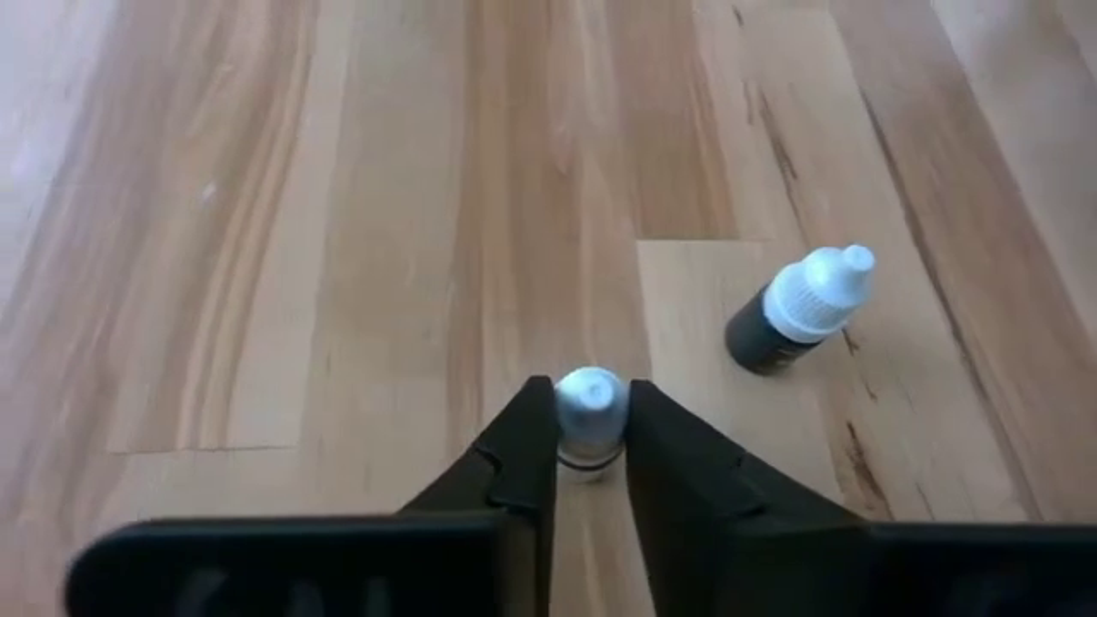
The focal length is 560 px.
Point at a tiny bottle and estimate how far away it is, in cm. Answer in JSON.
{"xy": [801, 307], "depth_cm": 11.9}
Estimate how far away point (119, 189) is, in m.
0.15
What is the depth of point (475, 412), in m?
0.14
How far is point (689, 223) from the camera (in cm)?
16.5
